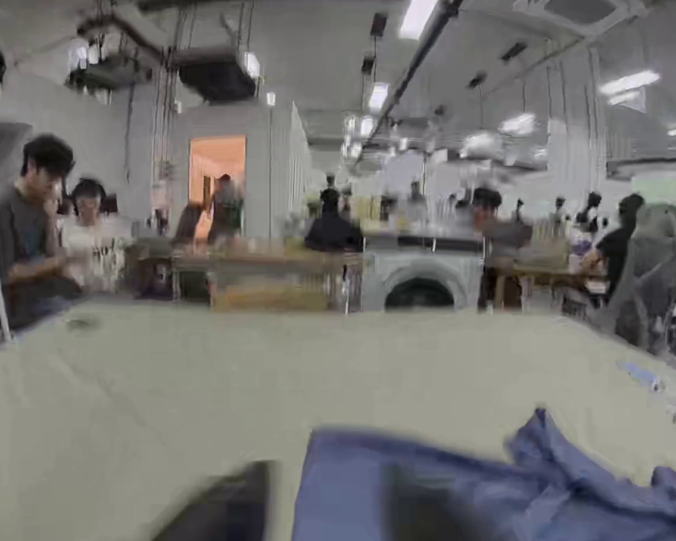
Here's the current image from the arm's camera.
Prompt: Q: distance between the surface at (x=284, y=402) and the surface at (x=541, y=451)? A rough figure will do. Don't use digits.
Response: thirty-seven centimetres

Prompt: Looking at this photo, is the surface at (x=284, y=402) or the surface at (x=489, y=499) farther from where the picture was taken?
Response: the surface at (x=284, y=402)

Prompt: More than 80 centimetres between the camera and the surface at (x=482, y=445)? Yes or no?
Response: no

